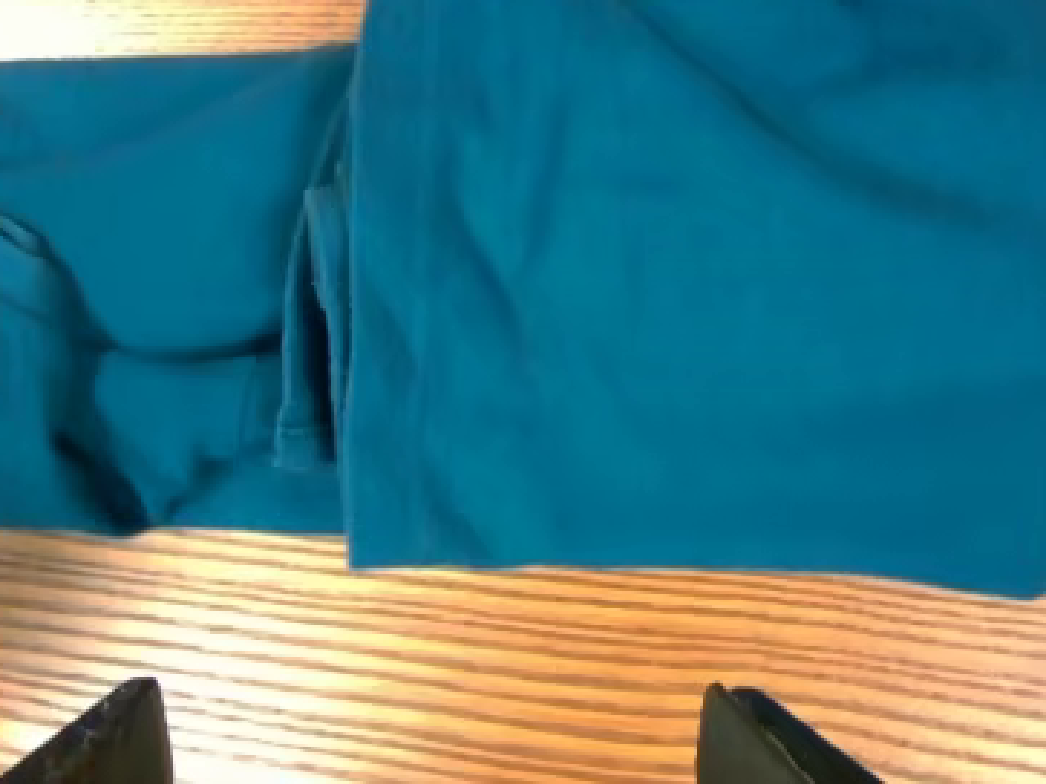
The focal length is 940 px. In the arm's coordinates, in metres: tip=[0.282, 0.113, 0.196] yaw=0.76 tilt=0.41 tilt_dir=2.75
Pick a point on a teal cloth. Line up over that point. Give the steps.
Teal cloth: pixel (583, 281)
Where the gripper would land: (562, 475)
Gap right in the picture ≈ 0.005 m
Gap up in the picture ≈ 0.053 m
Picture right, in the arm's axes = (cos(yaw), sin(yaw)) = (cos(0.76), sin(0.76)) = (0.725, 0.689)
Picture up, in the arm's axes = (-sin(yaw), cos(yaw)) = (-0.689, 0.725)
Move = gap right × picture right + gap up × picture up = 0.005 × (0.725, 0.689) + 0.053 × (-0.689, 0.725) = (-0.033, 0.042) m
Goal = tip + move = (0.282, 0.113) + (-0.033, 0.042) = (0.249, 0.155) m
Distance to move = √((-0.033)² + 0.042²) = 0.053 m
Lined up before moving (within 0.02 m)? 0.053 ≥ 0.02, so no
